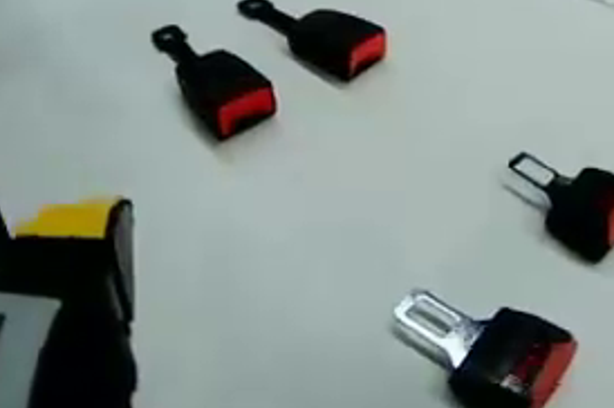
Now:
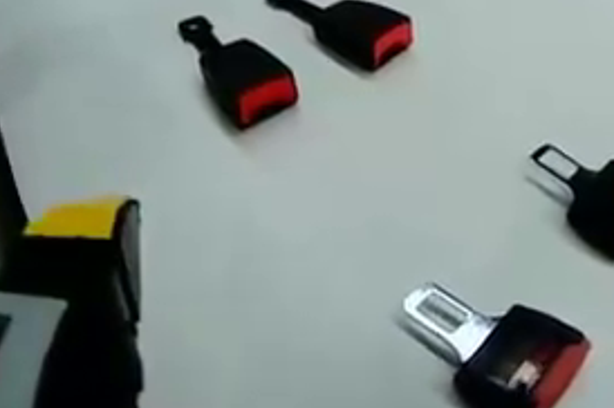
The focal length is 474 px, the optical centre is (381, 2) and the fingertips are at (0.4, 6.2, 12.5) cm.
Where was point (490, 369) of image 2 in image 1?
[487, 369]
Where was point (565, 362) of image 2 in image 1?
[555, 361]
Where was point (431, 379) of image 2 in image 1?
[424, 382]
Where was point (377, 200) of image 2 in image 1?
[359, 209]
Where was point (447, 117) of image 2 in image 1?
[423, 127]
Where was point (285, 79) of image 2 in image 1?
[264, 90]
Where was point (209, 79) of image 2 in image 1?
[186, 89]
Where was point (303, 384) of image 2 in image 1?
[295, 388]
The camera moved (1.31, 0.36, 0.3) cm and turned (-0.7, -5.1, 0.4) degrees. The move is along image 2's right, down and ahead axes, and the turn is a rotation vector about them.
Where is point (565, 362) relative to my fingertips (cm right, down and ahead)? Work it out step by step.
In image 1: (555, 361)
Lens distortion: large, but it has little effect on this depth
Without the rotation = (555, 361) rotated by (0.7, 5.1, -0.4) degrees = (605, 364)
Disparity in x = 605 − 565 = 40 px
Pixels from centre = 605 − 381 = 224 px
Depth = (focal length × move right − pixels from centre × move ahead) ÷ disparity = (474 × 1.31 − 224 × 0.3) ÷ 40 = (620.94 − 67.2) ÷ 40 = 553.74 ÷ 40 = 13.8 cm
Right of the camera ≈ 7.4 cm
Down from the camera ≈ 14.4 cm
Offset = (right, down, depth) − fingertips = (7.4, 14.4, 13.8) − (0.4, 6.2, 12.5) = (7.0, 8.2, 1.3) cm
Between the fingers? no
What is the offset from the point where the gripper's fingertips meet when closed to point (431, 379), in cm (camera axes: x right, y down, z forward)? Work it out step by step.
In image 1: (424, 382)
Lens distortion: large, but it has little effect on this depth
Without the rotation = (424, 382) rotated by (0.7, 5.1, -0.4) degrees = (469, 377)
Disparity in x = 469 − 431 = 38 px
Pixels from centre = 469 − 381 = 88 px
Depth = (focal length × move right − pixels from centre × move ahead) ÷ disparity = (474 × 1.31 − 88 × 0.3) ÷ 38 = (620.94 − 26.4) ÷ 38 = 594.54 ÷ 38 = 15.6 cm
Right of the camera ≈ 2.2 cm
Down from the camera ≈ 16.4 cm
Offset = (right, down, depth) − fingertips = (2.2, 16.4, 15.6) − (0.4, 6.2, 12.5) = (1.8, 10.2, 3.1) cm
Between the fingers? no
